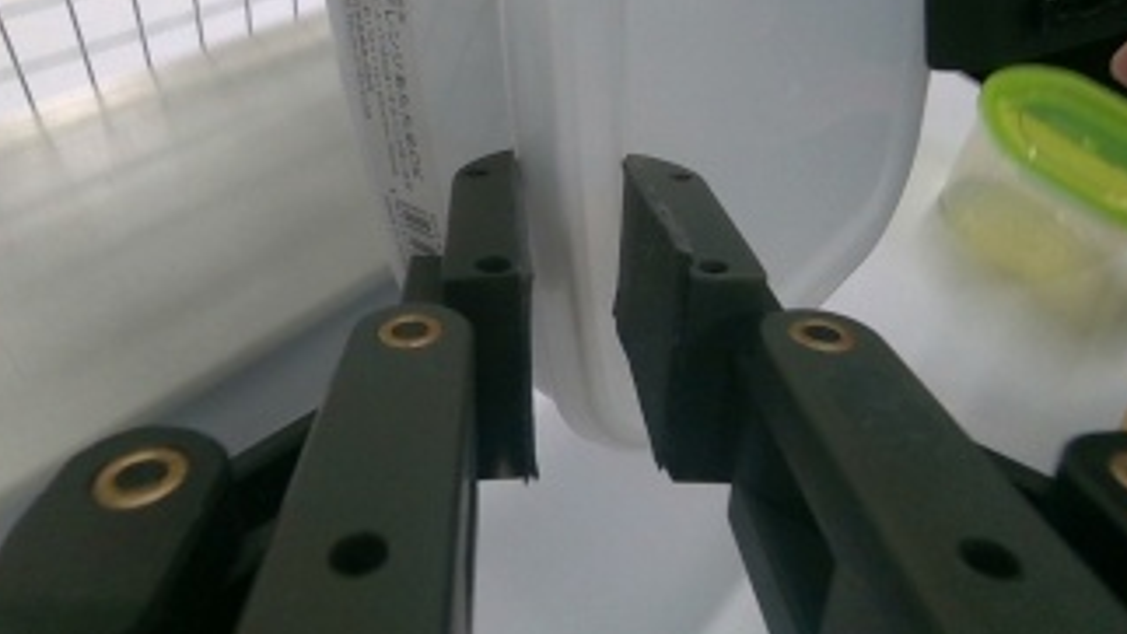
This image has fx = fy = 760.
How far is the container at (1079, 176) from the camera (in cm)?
35.9
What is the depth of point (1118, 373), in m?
0.342
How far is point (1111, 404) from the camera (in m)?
0.329
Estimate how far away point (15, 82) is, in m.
0.331
